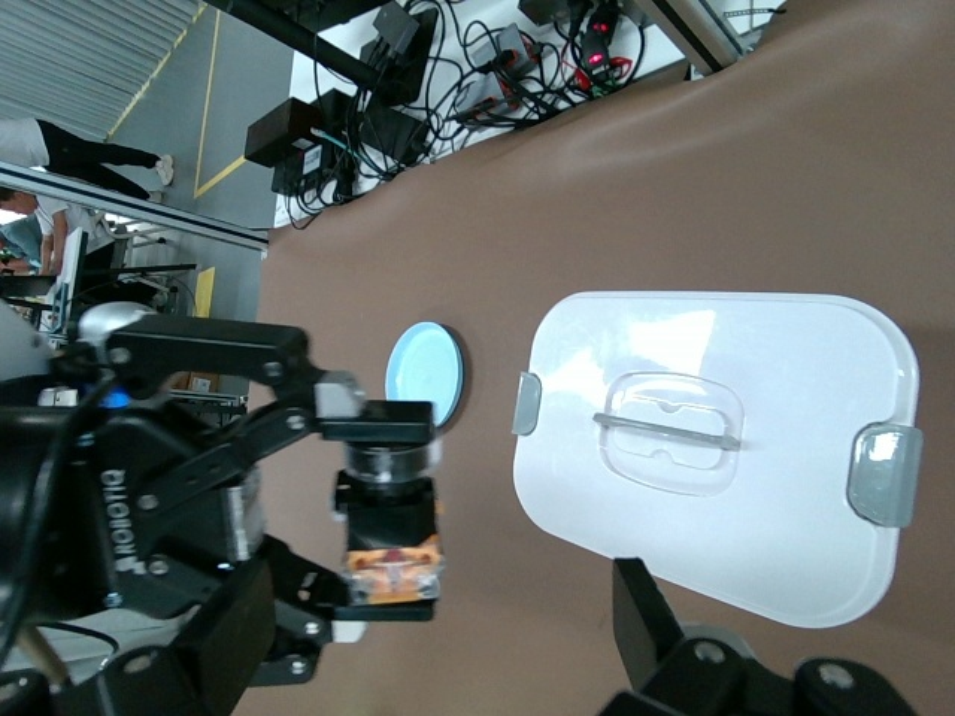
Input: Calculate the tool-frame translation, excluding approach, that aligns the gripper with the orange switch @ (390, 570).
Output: The gripper should go 2.9 cm left and 4.6 cm down.
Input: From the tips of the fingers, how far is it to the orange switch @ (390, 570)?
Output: Around 10.6 cm to the orange switch @ (390, 570).
